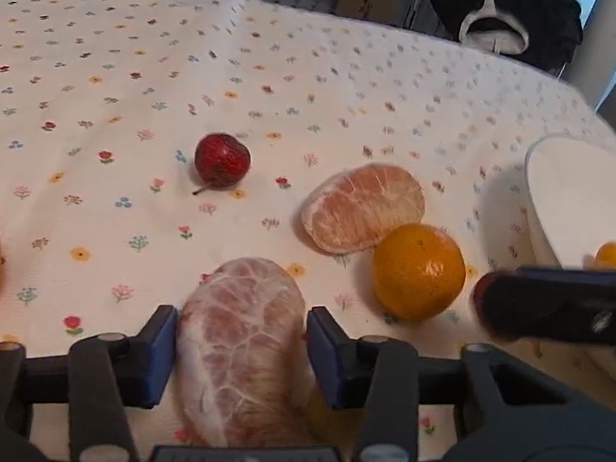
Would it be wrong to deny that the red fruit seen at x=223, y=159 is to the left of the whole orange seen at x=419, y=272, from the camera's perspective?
yes

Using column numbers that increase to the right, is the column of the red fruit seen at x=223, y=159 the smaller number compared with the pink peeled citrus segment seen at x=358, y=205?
yes

